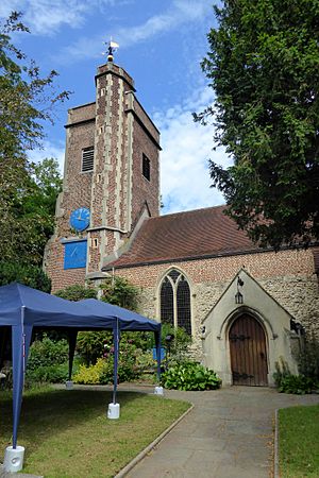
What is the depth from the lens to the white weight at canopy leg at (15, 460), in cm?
412.5
